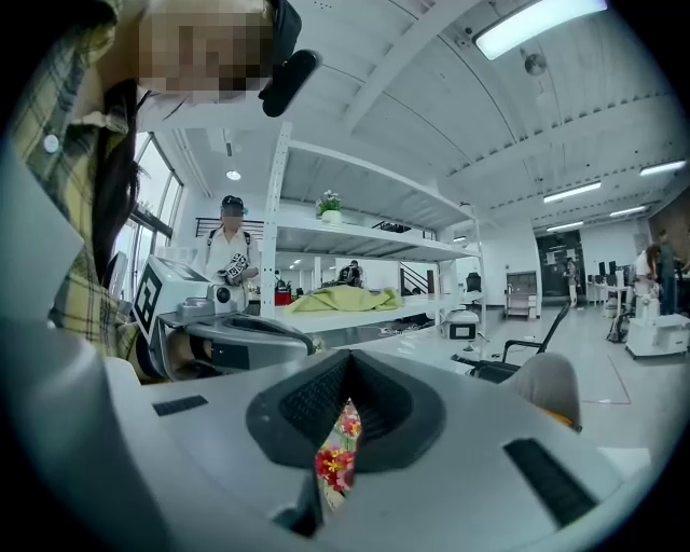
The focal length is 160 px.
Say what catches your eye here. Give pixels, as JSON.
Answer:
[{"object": "flowers", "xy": [337, 461]}]

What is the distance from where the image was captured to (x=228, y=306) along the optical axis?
6.08 inches

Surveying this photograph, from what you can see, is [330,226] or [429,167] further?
[429,167]

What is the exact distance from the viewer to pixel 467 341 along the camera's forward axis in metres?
1.172

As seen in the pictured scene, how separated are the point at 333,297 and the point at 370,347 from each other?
0.673 meters

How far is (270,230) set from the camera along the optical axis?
0.578m

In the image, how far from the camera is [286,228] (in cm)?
62.1

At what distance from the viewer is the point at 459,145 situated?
1.541m

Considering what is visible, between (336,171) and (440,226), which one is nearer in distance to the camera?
(336,171)

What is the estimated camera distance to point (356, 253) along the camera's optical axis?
1.397 metres

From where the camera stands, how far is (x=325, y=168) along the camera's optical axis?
856 millimetres

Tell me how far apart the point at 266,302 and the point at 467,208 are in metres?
1.946

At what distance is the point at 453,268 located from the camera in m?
1.811

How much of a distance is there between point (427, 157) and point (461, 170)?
27.46 inches

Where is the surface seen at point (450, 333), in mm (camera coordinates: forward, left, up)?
(1249, -896, -550)

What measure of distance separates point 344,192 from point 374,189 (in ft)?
0.732

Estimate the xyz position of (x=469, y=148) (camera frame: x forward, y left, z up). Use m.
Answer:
(1.553, -1.619, 1.658)

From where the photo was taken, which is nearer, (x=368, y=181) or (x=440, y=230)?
(x=368, y=181)
